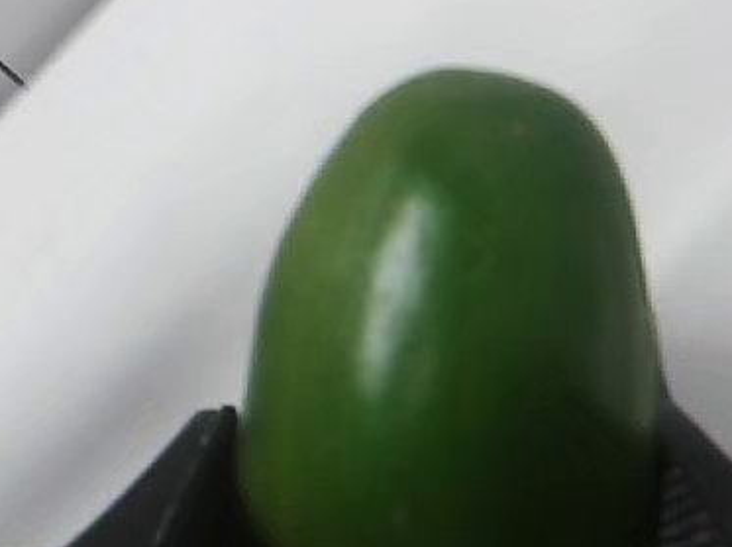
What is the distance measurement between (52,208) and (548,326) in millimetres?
563

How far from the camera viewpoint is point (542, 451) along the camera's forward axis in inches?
3.40

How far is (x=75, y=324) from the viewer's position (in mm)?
551

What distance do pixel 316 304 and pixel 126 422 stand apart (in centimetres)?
43.6

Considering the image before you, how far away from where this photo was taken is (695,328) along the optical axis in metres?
0.395

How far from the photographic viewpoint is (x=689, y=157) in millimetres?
431

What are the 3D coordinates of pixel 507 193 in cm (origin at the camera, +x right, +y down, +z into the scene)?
(1.3, -0.7, 8.5)

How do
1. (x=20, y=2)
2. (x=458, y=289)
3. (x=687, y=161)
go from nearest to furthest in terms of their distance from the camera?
1. (x=458, y=289)
2. (x=687, y=161)
3. (x=20, y=2)

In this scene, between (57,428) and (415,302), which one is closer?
(415,302)

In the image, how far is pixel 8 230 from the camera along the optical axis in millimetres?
616

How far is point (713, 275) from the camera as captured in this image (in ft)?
1.318

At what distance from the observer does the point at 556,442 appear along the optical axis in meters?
0.087

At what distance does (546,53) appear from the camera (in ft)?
1.615

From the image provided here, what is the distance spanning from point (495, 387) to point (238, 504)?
3.5 centimetres

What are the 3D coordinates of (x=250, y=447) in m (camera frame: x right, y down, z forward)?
(-0.012, 0.018, 0.100)

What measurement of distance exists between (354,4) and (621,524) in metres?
0.509

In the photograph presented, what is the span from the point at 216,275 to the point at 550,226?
1.458 feet

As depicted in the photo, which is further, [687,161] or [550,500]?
[687,161]

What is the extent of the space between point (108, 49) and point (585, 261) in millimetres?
616

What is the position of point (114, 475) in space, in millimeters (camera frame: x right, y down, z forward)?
(-123, 100, 490)

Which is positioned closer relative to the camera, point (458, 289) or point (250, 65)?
point (458, 289)

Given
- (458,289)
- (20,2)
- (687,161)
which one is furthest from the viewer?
(20,2)

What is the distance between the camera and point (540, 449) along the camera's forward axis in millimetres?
86
